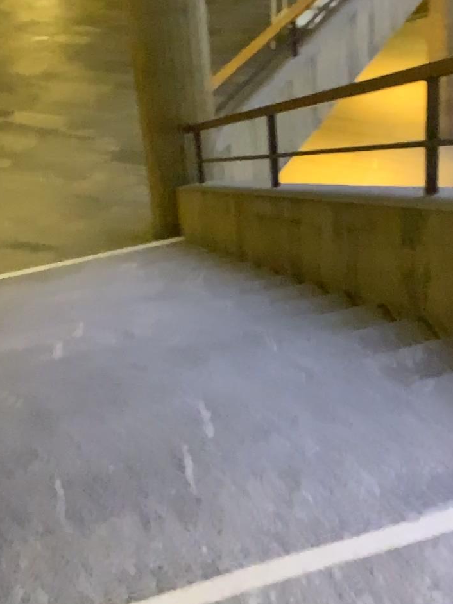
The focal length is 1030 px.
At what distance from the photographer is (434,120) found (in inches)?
126

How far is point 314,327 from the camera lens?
3592mm

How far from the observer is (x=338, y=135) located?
4.08 meters

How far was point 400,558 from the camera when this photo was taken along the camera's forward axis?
1718mm

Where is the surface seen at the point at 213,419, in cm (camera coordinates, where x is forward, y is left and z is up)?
(273, 3, -30)

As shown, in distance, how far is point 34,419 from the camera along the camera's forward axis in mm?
3057

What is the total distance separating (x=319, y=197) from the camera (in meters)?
4.14

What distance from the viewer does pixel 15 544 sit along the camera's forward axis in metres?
2.12

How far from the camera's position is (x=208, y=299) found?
4.53 metres

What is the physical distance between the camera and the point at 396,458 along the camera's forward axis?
2231 mm
